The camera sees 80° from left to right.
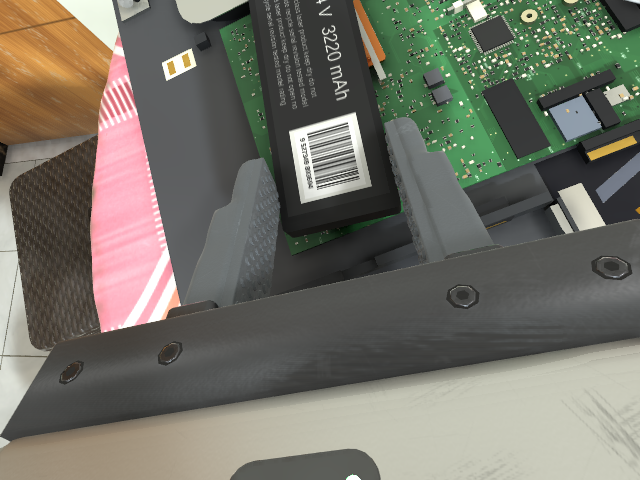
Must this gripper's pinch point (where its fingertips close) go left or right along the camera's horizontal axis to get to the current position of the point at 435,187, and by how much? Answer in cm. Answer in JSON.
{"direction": "right", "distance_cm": 2.7}

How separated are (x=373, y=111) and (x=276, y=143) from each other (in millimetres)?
41

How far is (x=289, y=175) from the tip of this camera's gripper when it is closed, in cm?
1.7

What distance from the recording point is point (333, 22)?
0.17m

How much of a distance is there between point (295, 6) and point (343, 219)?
102 millimetres

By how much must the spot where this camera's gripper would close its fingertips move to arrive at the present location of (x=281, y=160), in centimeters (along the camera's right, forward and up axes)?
(-1.9, 0.6, 0.2)

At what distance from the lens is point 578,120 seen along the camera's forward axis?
16.1 cm

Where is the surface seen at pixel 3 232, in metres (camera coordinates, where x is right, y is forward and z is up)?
(-0.987, 1.199, 0.023)

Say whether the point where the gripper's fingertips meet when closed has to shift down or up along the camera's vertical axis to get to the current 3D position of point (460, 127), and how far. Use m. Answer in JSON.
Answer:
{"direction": "up", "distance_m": 0.021}

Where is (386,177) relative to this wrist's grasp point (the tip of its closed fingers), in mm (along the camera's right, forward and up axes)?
(21, -6, -7)

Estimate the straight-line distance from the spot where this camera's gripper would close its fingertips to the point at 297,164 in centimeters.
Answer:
1.3

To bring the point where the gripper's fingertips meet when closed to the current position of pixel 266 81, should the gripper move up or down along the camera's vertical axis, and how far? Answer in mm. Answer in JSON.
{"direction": "up", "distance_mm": 38}

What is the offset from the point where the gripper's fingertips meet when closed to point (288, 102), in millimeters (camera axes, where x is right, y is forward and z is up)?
(-17, 12, 28)

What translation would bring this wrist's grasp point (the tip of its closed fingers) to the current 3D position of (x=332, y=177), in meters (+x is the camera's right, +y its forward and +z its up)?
(0.001, 0.000, -0.006)

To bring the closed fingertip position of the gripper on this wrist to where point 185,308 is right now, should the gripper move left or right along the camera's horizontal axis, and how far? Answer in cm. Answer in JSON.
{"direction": "left", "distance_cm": 3.5}

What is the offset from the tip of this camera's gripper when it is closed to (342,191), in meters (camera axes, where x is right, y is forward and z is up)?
(0.005, -0.003, -0.012)

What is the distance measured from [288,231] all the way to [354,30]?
9.0 centimetres

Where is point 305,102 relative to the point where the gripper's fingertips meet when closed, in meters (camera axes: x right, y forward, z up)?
(-0.010, 0.010, 0.027)

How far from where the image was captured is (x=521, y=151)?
165mm

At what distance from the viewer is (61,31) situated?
77.2 cm
